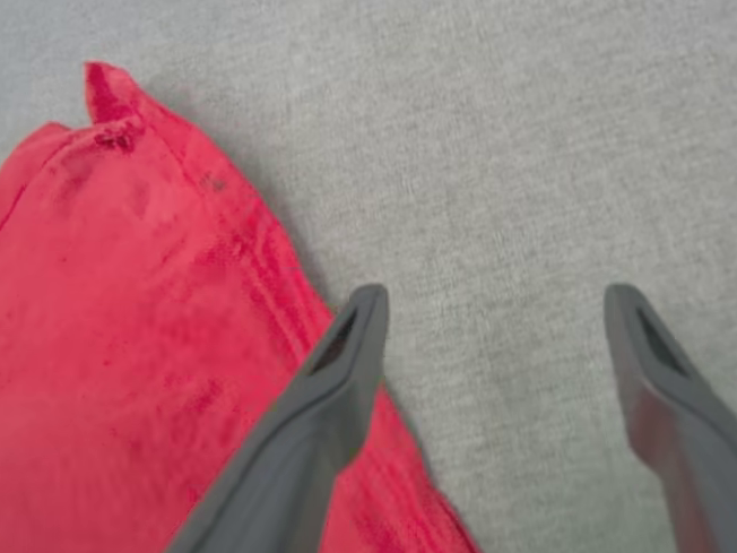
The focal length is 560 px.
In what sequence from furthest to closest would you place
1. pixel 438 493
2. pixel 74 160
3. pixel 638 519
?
pixel 74 160 → pixel 438 493 → pixel 638 519

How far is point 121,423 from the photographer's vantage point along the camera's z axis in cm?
19.8

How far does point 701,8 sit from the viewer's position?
0.16m

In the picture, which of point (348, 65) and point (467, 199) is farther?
point (348, 65)

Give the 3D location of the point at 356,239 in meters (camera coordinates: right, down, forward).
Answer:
(-0.003, -0.012, 0.183)

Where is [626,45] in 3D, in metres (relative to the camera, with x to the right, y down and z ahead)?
(0.084, -0.077, 0.169)

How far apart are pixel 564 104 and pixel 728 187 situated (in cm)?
5.8

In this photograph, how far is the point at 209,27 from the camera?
0.26 meters

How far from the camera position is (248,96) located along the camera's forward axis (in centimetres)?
22.7

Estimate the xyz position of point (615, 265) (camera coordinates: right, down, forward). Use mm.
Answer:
(69, -3, 146)

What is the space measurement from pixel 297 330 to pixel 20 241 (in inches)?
5.34

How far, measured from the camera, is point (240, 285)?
19.5cm

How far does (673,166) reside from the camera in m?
0.15

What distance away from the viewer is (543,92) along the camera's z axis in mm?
175

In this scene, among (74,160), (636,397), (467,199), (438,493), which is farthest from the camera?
(74,160)

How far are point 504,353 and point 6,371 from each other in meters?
0.18

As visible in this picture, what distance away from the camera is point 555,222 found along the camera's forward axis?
0.517ft

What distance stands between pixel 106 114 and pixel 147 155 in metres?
0.03

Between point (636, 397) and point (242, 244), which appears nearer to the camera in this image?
point (636, 397)

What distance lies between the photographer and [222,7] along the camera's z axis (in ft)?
0.86

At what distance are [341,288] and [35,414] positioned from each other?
118 millimetres

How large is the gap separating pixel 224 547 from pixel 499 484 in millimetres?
95

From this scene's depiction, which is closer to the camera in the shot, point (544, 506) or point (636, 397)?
point (636, 397)
